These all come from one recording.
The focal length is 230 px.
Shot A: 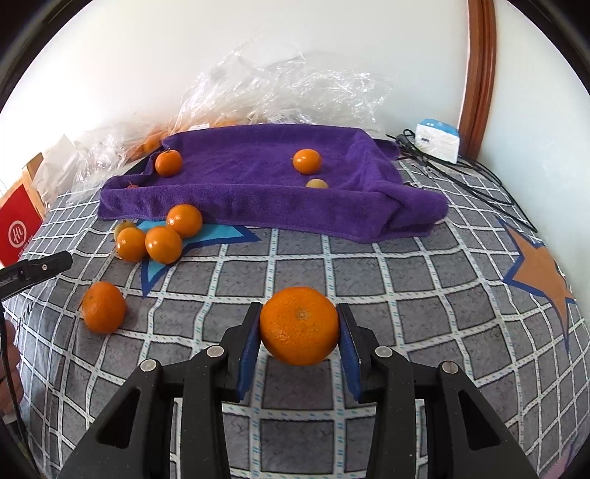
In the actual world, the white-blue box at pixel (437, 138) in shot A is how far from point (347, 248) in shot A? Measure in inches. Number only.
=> 12.9
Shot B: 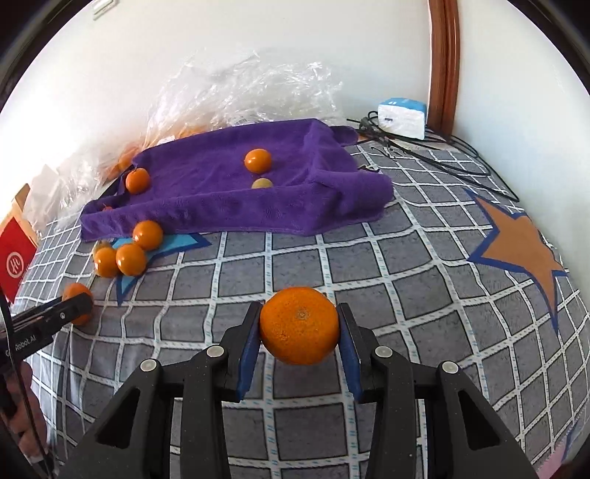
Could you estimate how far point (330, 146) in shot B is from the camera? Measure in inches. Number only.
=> 9.7
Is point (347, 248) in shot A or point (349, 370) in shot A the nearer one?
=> point (349, 370) in shot A
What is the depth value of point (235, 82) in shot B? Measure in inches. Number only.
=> 14.1
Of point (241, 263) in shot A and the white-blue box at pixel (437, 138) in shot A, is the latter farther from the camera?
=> yes
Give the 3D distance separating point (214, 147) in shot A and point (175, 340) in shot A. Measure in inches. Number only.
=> 12.7
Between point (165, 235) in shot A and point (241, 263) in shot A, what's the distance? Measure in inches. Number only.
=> 2.7
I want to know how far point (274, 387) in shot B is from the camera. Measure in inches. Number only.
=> 4.3
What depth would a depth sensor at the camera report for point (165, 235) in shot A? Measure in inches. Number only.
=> 6.3
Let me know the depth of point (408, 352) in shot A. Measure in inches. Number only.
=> 4.6
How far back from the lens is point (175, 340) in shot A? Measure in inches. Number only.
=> 4.8
